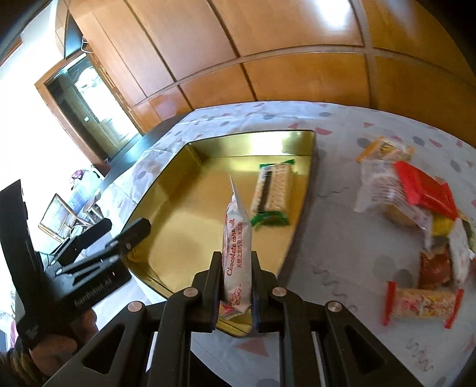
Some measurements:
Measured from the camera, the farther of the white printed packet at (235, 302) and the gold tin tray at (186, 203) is the gold tin tray.
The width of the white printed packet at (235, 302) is 17mm.
